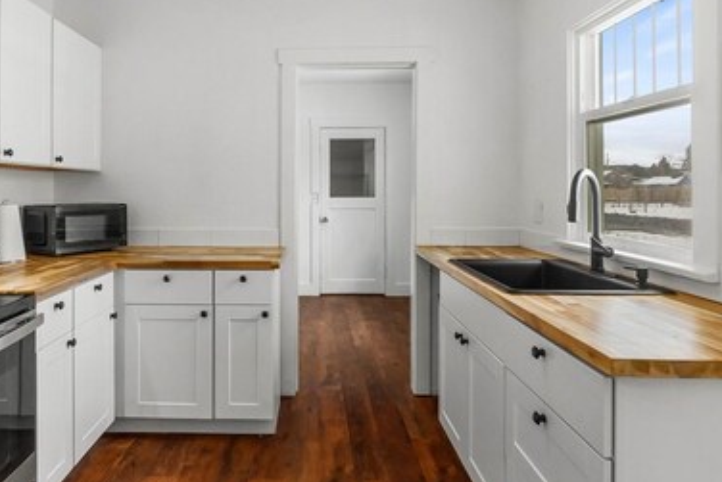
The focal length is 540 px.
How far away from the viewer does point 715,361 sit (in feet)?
3.91

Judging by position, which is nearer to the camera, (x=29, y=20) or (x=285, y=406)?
(x=29, y=20)

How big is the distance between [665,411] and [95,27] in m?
3.30

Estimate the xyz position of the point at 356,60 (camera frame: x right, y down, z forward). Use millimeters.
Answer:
(-42, -1071, 3141)

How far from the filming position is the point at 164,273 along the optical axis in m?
2.56

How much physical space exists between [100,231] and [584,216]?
2.47 m

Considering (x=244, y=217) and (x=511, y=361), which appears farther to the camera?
(x=244, y=217)

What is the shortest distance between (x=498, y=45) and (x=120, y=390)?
9.26ft

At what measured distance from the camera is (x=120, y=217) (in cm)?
292

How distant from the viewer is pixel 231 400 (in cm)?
263

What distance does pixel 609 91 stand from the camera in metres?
2.51

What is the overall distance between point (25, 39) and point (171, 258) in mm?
1212

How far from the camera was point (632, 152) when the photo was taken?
2.33m

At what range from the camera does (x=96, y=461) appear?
2.36 meters

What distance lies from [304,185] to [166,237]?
121 inches

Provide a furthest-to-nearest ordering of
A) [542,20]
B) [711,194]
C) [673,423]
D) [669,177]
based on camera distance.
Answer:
[542,20] > [669,177] > [711,194] > [673,423]

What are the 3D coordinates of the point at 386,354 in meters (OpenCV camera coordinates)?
(0.17, 0.84, 4.12)

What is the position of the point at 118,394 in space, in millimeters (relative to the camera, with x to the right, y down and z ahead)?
(-1209, 758, 2570)

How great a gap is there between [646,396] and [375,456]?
5.18 ft

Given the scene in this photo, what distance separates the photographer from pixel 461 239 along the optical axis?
3.28 m

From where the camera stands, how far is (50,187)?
117 inches

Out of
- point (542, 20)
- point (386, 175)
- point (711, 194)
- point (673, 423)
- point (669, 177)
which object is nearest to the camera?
point (673, 423)

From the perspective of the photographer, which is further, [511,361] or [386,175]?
[386,175]
